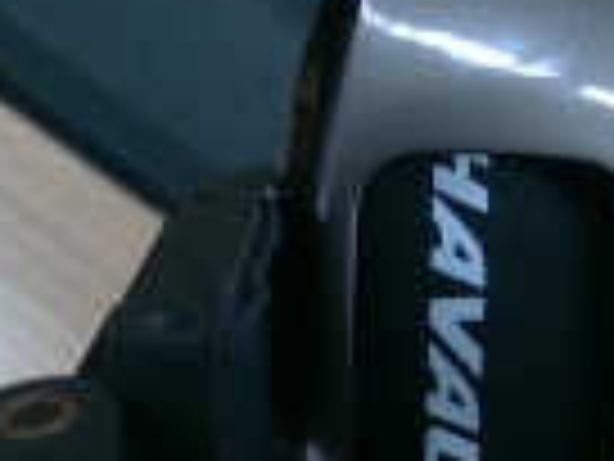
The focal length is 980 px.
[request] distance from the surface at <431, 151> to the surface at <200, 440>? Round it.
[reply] around 3 cm
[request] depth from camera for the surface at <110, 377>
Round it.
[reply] around 8 cm
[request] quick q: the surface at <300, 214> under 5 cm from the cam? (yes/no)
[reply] no
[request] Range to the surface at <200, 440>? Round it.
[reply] around 8 cm
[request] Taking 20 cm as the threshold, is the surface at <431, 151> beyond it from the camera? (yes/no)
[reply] no
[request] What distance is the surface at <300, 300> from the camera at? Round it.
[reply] around 10 cm
